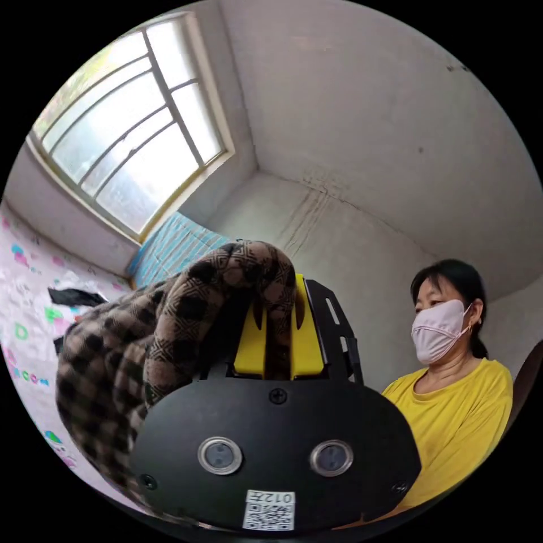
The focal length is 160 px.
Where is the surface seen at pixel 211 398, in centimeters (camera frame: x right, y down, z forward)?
(-2.2, 4.4, 4.4)

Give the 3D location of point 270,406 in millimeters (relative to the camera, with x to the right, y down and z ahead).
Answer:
(-1, 45, 43)

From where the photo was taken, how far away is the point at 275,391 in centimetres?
4.9

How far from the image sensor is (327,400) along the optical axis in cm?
4.4

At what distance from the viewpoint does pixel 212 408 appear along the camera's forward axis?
41 mm

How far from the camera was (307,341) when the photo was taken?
0.073 metres

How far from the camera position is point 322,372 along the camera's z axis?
0.062 metres

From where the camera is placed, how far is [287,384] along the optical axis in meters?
0.051

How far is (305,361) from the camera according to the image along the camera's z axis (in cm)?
6.5

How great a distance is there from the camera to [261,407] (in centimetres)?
4.3

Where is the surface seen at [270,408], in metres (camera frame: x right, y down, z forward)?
(-0.001, 0.045, 0.043)

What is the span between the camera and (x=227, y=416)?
0.040m
